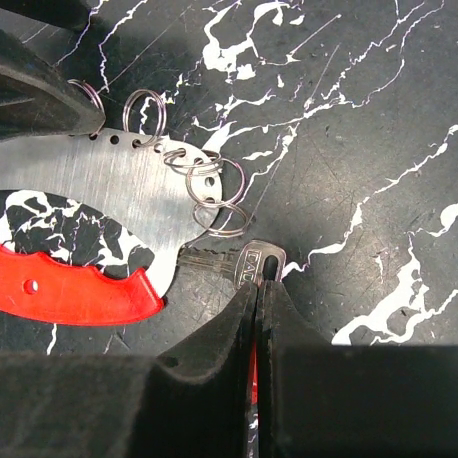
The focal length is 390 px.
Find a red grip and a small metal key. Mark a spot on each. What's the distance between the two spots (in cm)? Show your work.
Red grip: pixel (34, 287), depth ≈ 17.4 cm
Small metal key: pixel (261, 260), depth ≈ 16.6 cm
Gap across the image ≈ 10.2 cm
Depth gap = 17.4 - 16.6 = 0.8 cm
Total distance = √(gap across the image² + depth gap²) = √(10.2² + 0.8²) = 10.2 cm
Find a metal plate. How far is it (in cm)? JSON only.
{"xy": [123, 180], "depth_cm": 17.0}
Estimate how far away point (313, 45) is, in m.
0.16
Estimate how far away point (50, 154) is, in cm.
17.1
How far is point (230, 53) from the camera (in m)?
0.17
